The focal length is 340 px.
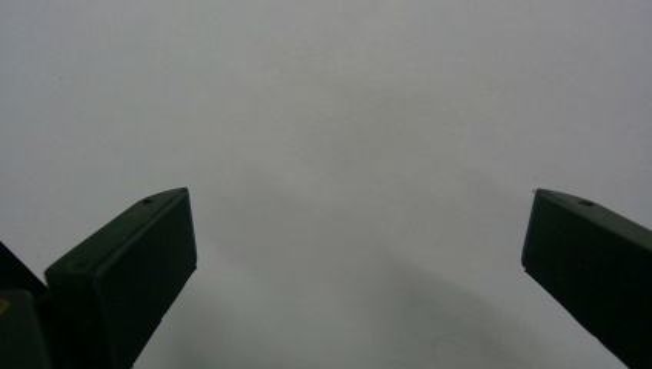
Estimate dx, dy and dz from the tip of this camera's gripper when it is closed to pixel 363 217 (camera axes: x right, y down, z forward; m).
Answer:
(0.009, 0.009, 0.043)

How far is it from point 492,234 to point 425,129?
2.36 inches

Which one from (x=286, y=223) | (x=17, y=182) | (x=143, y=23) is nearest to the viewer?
(x=286, y=223)

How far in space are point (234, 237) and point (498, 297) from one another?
0.390ft

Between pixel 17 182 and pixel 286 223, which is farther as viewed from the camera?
pixel 17 182

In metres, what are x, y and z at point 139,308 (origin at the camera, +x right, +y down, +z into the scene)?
(-0.037, 0.025, 0.066)

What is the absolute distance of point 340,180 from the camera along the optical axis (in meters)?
0.164

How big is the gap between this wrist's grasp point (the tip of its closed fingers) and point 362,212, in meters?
0.046

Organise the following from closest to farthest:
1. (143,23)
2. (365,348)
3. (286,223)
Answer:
(365,348) < (286,223) < (143,23)

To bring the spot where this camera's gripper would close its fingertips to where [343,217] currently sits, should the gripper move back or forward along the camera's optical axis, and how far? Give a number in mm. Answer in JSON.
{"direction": "forward", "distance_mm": 44}

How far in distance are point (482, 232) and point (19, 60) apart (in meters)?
0.305

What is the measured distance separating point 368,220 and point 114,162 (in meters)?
0.140

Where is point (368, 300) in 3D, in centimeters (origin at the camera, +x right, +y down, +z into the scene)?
(1.8, 5.0, 14.2)

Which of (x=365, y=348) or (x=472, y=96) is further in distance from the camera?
(x=472, y=96)

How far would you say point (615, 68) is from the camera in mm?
176

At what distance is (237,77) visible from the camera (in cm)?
19.8

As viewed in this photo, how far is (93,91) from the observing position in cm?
20.5

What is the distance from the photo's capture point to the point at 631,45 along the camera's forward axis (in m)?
0.182

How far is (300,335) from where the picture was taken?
0.140 metres

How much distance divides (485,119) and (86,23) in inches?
10.66

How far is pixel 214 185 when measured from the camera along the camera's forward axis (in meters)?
0.170

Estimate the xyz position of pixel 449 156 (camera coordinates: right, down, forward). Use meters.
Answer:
(0.061, -0.014, 0.164)

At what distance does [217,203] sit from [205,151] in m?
0.032

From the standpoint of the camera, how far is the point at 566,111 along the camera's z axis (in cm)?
16.9

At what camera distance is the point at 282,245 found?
15.4 cm

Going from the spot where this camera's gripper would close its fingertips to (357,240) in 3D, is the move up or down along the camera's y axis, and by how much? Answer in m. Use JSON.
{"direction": "down", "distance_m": 0.019}

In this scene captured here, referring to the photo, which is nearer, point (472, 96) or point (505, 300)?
point (505, 300)
